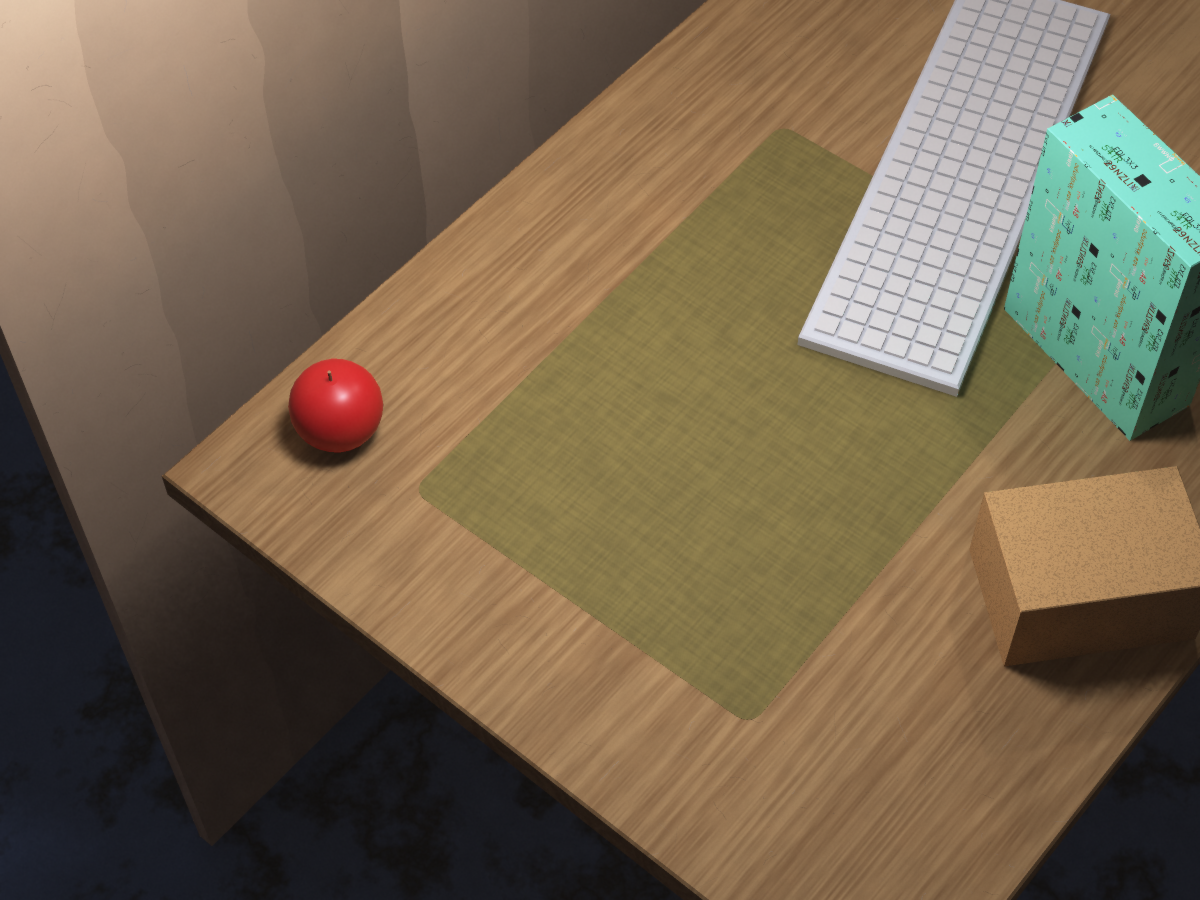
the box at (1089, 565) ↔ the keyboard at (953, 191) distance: 0.40 m.
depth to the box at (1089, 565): 1.44 m.
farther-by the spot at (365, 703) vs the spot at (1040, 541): 1.02 m.
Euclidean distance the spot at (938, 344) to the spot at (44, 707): 1.30 m.
